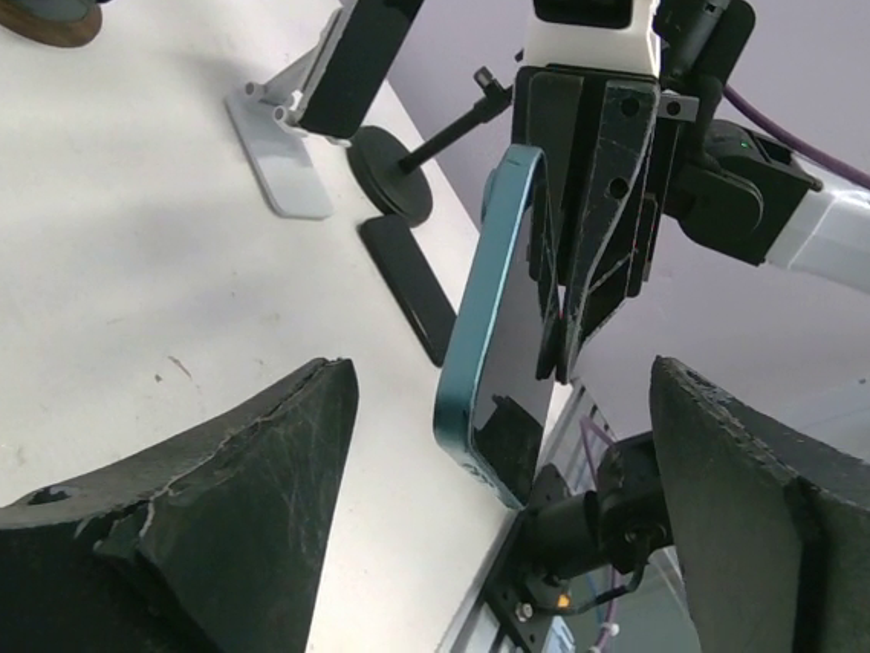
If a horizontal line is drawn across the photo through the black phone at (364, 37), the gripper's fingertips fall below it.
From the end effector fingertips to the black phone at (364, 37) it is 0.40m.
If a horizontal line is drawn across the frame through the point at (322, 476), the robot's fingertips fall above it.
